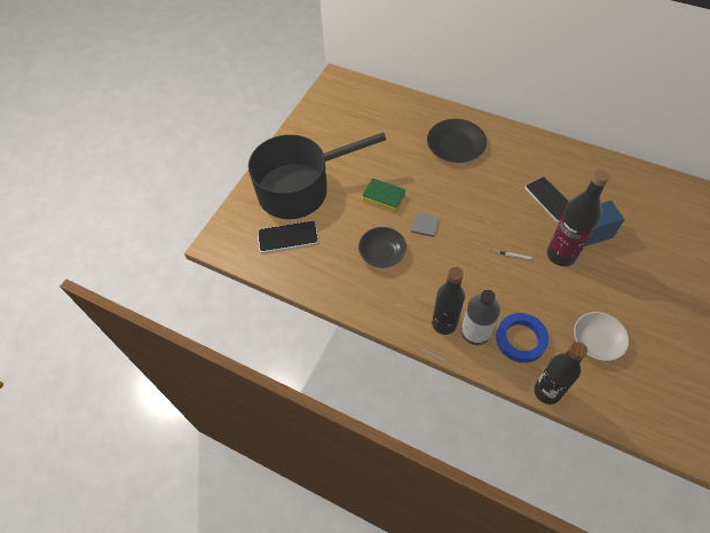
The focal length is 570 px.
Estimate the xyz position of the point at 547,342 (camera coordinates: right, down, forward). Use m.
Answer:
(0.436, 0.171, 1.302)

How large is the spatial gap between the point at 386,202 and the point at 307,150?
26.4cm

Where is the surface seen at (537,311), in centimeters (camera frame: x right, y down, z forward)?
(43.5, 10.6, 137.0)

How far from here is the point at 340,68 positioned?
1841 millimetres

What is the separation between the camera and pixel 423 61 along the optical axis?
1.68 meters

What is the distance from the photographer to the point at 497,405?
2040 millimetres

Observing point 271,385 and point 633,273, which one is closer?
point 271,385

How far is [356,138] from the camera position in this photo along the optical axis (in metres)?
1.68

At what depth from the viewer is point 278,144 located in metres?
1.56

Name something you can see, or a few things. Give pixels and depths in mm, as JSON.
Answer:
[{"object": "phone", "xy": [547, 197], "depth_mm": 1534}, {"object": "tile", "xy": [425, 225], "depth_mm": 1500}, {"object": "pot", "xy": [294, 172], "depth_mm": 1615}]

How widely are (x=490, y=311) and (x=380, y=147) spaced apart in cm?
65.9

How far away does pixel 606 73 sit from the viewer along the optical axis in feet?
4.75

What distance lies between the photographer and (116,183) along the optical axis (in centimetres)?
263.4

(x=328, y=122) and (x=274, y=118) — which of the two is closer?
(x=328, y=122)

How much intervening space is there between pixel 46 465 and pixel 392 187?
1.54 metres

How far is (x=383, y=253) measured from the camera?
1464 millimetres

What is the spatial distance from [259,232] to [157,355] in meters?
0.42

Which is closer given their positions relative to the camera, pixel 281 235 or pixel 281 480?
pixel 281 235
